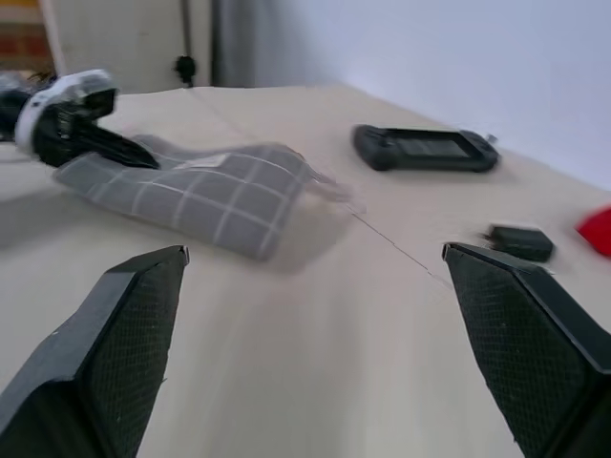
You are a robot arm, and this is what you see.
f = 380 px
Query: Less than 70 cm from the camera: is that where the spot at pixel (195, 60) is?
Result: No
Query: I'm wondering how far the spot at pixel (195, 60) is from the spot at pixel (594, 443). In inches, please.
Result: 43 in
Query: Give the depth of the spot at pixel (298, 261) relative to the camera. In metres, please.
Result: 0.33 m
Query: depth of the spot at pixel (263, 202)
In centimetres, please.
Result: 32 cm
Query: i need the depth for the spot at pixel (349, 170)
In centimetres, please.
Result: 50 cm
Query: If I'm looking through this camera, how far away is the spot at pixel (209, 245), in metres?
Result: 0.33 m
